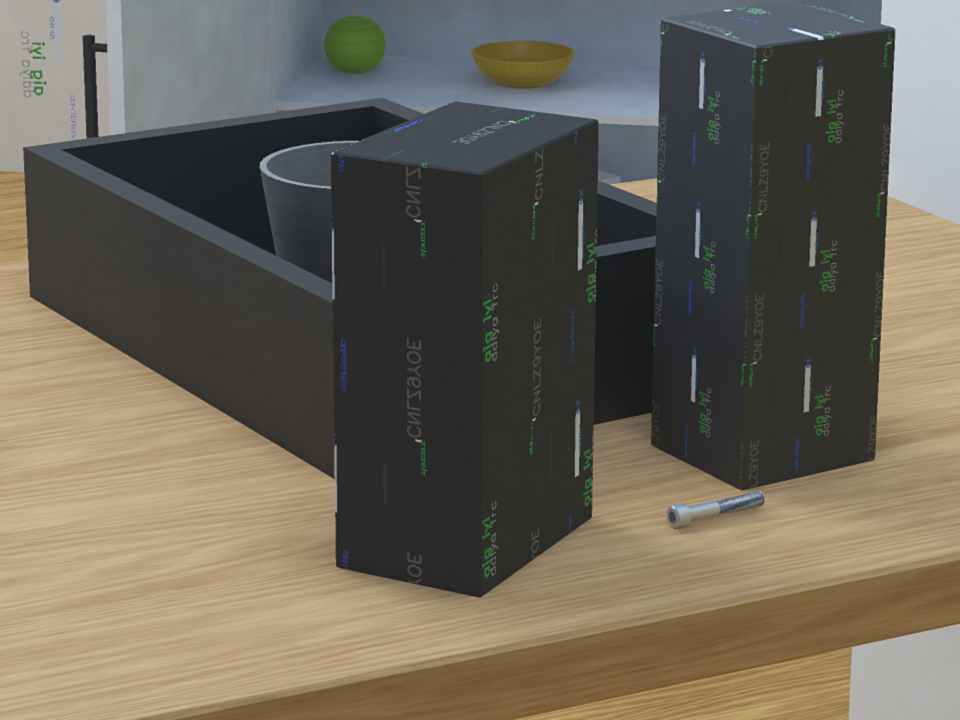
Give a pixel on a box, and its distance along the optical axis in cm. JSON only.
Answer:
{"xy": [770, 240], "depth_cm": 117.2}

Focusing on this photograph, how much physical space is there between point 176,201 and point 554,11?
1.721 metres

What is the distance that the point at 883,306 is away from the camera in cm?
144.1

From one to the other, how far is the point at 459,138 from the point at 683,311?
6.50 inches

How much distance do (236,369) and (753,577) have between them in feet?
0.889

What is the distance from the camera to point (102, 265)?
137.1cm

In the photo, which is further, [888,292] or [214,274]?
[888,292]

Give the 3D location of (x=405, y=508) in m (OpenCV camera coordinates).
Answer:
(-0.027, 0.055, 1.097)

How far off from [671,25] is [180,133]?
35.0cm

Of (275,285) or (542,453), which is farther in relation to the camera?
(275,285)

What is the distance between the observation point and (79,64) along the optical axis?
13.306ft

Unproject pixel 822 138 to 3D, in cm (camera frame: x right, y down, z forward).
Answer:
(13.5, -8.7, 117.2)

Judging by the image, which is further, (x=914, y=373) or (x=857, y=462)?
(x=914, y=373)

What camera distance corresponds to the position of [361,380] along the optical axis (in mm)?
1091

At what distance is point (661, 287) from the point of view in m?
1.224

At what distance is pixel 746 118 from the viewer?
115.5 cm

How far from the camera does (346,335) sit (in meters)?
1.088

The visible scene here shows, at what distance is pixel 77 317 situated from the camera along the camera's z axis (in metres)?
1.405
